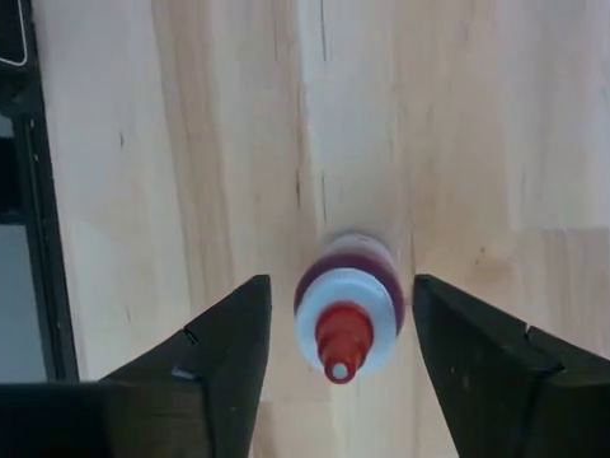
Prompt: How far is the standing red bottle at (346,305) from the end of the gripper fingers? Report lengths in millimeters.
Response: The fingertips are 13 mm from the standing red bottle at (346,305).

